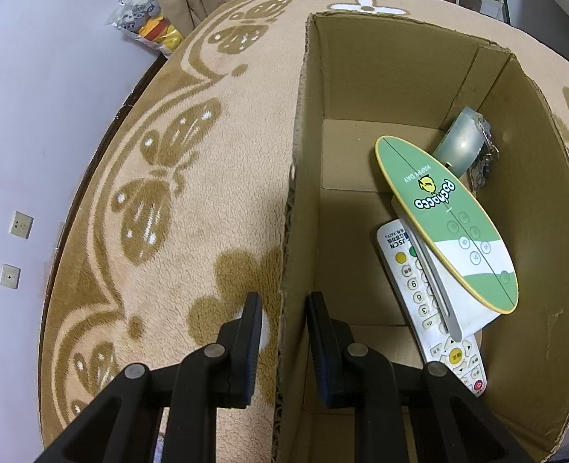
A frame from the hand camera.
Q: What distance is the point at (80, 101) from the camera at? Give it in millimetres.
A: Approximately 712 millimetres
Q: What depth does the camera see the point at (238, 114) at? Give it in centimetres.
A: Approximately 25.7 centimetres
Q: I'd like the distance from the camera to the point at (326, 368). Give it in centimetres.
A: Approximately 7.3 centimetres
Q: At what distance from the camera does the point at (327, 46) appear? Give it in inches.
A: Approximately 5.5 inches
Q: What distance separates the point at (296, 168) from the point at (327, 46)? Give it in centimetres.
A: Approximately 11.2 centimetres
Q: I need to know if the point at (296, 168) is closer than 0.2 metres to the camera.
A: Yes
